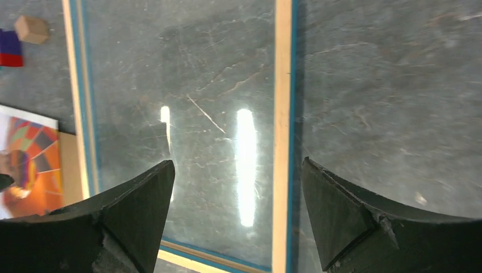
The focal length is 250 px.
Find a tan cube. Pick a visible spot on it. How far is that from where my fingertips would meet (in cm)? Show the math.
Where the fingertips would meet: pixel (237, 165), depth ≈ 15.0 cm
Tan cube: pixel (30, 25), depth ≈ 39.1 cm
Ahead = object depth - fingertip depth = 39.1 - 15.0 = 24.1 cm
Right of the fingertips ≈ -33.3 cm
Down from the fingertips ≈ -19.5 cm
Distance = √(ahead² + right² + down²) = √(24.1² + (-33.3)² + (-19.5)²) = 45.5 cm
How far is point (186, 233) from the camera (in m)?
0.338
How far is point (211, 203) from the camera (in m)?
0.312
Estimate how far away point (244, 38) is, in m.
0.263
